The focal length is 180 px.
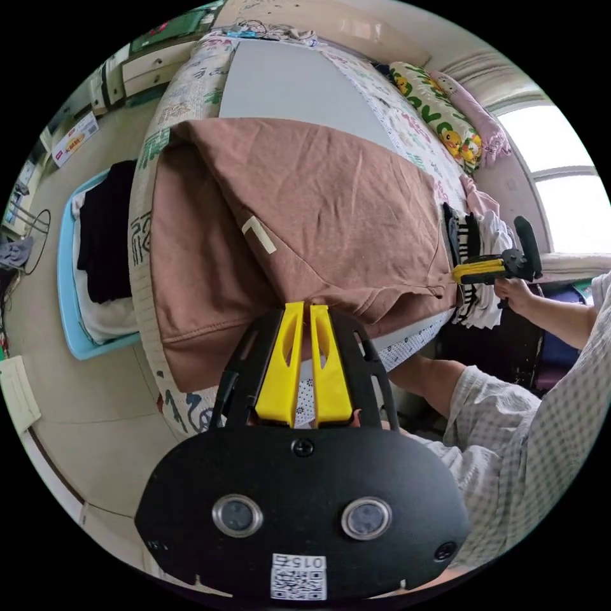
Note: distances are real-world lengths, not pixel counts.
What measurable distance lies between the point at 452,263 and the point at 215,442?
0.670m

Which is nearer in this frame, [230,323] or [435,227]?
[230,323]

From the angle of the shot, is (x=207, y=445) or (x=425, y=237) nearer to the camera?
(x=207, y=445)

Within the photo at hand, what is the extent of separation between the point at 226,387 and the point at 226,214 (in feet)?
0.598

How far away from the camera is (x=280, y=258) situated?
0.171 metres

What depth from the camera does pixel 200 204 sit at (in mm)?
162

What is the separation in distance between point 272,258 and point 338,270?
0.085 m

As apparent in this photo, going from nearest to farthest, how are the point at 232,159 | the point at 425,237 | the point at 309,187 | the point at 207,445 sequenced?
the point at 207,445 < the point at 232,159 < the point at 309,187 < the point at 425,237

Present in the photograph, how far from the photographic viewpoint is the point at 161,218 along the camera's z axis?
0.481 feet

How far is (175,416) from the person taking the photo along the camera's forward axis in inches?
6.82

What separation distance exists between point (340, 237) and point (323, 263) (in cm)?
4.6

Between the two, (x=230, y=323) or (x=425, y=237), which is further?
(x=425, y=237)

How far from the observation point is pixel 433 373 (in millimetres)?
449

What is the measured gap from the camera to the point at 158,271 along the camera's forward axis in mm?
147

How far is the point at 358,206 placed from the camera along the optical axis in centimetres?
22.6

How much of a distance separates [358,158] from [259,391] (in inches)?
13.58

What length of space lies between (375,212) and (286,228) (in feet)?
0.506

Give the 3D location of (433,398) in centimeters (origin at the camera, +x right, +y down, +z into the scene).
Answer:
(37.6, 25.3, 41.6)

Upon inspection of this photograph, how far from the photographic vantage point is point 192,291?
6.31 inches

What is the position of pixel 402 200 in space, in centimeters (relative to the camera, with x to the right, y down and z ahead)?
(18.0, -21.1, 27.1)

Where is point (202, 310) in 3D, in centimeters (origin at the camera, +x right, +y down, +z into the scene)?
(-10.5, -0.2, 16.2)

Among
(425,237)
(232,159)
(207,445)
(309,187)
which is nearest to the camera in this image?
(207,445)

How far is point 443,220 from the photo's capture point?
0.431 metres
